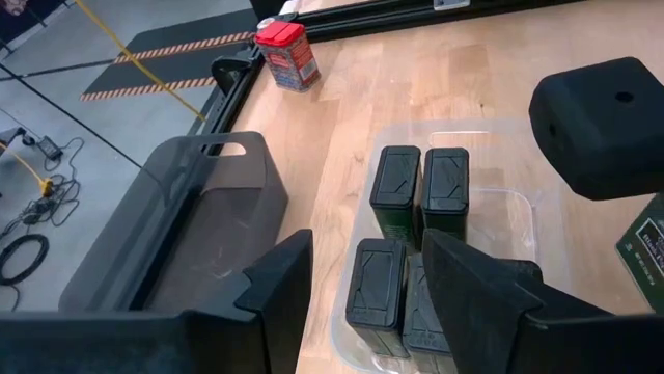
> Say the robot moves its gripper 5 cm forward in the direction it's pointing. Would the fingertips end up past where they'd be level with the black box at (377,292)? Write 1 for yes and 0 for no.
0
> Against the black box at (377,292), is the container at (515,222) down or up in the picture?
up
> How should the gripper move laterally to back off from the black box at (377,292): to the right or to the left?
left
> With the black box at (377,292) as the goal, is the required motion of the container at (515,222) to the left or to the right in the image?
left
